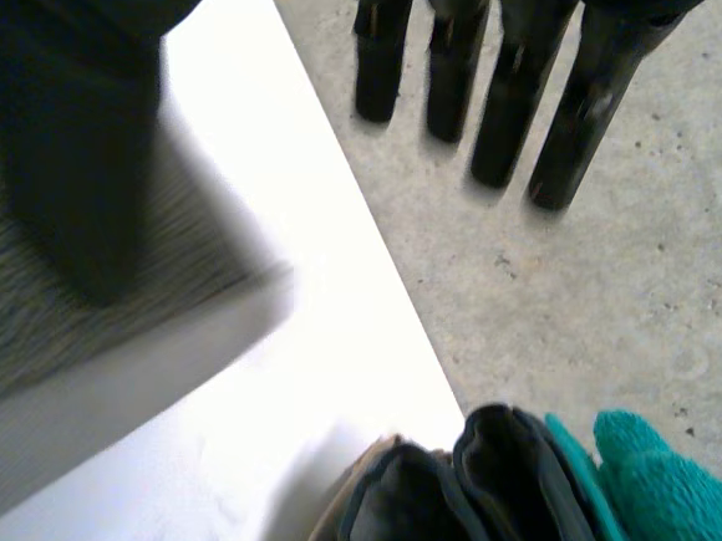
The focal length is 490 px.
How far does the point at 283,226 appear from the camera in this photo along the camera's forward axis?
0.314 meters

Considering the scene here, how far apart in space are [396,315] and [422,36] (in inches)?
10.90

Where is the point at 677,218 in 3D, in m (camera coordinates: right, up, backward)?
(0.297, 0.049, -0.451)

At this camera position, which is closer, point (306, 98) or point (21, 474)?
point (21, 474)

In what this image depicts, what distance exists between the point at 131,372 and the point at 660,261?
0.472m

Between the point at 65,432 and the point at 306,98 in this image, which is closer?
the point at 65,432

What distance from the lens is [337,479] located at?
252mm

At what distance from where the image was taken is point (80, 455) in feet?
0.456

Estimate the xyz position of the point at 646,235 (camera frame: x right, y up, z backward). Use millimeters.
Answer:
(273, 33, -461)

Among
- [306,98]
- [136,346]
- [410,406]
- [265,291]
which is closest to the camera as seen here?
[136,346]

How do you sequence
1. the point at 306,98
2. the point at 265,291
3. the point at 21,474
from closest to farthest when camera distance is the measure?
1. the point at 21,474
2. the point at 265,291
3. the point at 306,98

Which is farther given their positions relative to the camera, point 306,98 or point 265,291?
point 306,98

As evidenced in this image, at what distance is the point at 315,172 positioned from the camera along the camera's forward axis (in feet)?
1.372

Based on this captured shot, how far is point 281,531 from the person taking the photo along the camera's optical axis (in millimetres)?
199

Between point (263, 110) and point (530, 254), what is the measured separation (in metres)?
0.296

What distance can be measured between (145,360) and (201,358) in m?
0.028

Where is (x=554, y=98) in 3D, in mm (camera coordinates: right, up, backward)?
(183, 162, -458)

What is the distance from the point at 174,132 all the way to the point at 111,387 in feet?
0.452

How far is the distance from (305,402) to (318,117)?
32.3 centimetres

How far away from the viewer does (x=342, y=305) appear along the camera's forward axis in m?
0.353

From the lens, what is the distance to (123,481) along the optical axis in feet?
0.484

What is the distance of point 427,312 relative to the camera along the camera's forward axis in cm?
53.7

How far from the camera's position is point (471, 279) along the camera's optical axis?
51.6 centimetres
